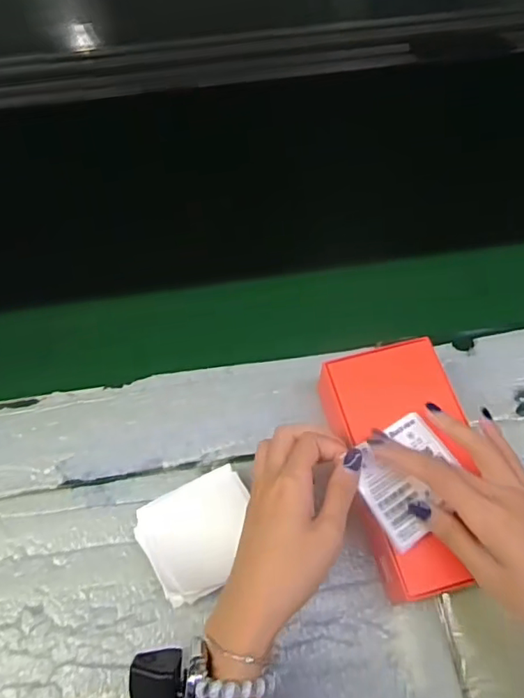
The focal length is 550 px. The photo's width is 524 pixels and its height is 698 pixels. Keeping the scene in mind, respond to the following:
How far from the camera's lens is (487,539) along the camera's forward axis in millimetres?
326

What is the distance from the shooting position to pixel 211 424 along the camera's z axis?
1.554 feet

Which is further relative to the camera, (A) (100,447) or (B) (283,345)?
(B) (283,345)

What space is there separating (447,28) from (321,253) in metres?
0.356

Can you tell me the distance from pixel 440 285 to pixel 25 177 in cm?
64.1

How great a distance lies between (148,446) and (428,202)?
0.637 m

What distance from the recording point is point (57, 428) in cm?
47.0

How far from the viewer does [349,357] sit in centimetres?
44.7

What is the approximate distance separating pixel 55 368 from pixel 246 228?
36.3 cm

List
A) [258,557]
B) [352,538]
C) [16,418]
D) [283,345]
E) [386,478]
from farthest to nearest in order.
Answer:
[283,345] → [16,418] → [352,538] → [386,478] → [258,557]

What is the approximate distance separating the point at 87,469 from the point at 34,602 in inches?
4.04

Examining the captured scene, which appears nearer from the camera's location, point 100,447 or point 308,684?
point 308,684

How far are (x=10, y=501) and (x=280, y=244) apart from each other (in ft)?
1.965

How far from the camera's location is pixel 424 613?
0.407m

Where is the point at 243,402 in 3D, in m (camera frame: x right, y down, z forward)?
(-0.016, 0.047, 0.484)

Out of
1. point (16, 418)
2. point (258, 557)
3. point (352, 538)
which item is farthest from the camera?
point (16, 418)

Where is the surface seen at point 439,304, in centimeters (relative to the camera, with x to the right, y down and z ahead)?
(29.6, -7.5, 91.9)

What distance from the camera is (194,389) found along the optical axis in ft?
1.594

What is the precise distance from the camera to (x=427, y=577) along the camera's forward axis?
1.185 ft

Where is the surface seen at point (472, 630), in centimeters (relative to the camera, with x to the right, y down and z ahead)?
(15.6, 20.9, 40.9)

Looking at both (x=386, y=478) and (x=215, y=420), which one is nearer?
(x=386, y=478)

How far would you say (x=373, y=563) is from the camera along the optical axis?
1.377 feet

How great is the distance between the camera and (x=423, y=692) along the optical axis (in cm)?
38.5
